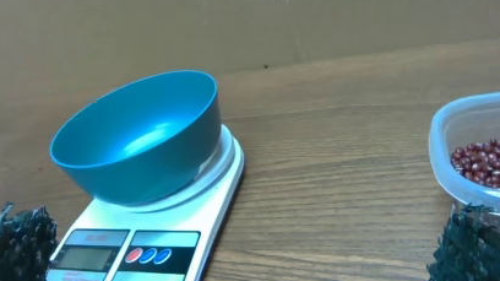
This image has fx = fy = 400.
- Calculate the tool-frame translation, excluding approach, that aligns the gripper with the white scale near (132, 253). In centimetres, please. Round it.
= left 10, down 20
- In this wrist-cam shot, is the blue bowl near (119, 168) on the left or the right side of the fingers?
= left
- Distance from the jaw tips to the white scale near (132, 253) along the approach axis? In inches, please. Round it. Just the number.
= 7
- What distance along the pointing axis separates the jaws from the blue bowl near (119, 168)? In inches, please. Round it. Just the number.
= 7
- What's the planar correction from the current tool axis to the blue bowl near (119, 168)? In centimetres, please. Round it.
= left 11, down 12
